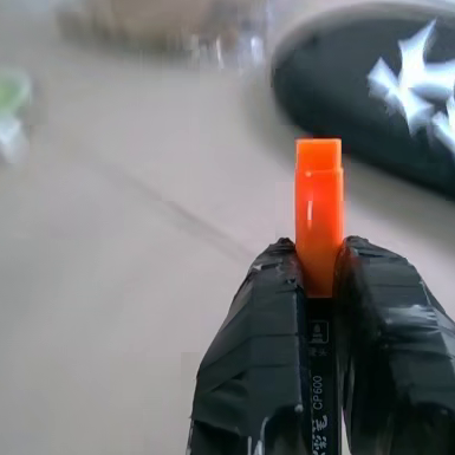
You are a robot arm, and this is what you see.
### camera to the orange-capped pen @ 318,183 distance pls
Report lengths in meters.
0.091 m, roughly.

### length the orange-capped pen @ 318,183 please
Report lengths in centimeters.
Best guess, 3.1 cm.

